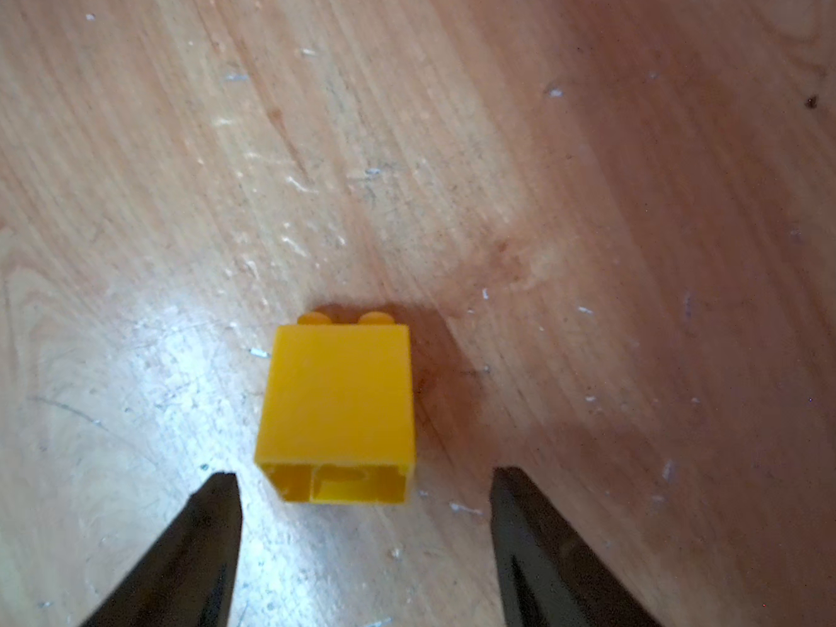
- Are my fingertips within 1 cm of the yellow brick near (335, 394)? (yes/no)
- No
